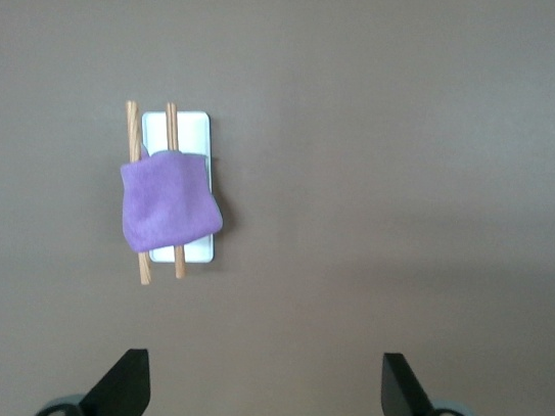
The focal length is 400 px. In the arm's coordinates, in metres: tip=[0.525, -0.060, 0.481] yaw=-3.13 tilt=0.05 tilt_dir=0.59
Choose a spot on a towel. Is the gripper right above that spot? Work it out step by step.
Towel: at (167, 199)
Going straight down, the gripper lands at: (299, 228)
Offset right in the image ≈ -0.171 m
Offset up in the image ≈ 0.055 m
Image right, in the arm's axes = (cos(yaw), sin(yaw)) = (cos(-3.13), sin(-3.13)) = (-1.000, -0.012)
Image up, in the arm's axes = (-sin(yaw), cos(yaw)) = (0.012, -1.000)
Move = offset right × image right + offset up × image up = -0.171 × (-1.000, -0.012) + 0.055 × (0.012, -1.000) = (0.172, -0.053) m
New position = tip + move = (0.525, -0.060) + (0.172, -0.053) = (0.697, -0.113) m
Distance to move = √(0.172² + (-0.053)²) = 0.180 m
Lined up (within 0.02 m)? 0.180 ≥ 0.02, so no
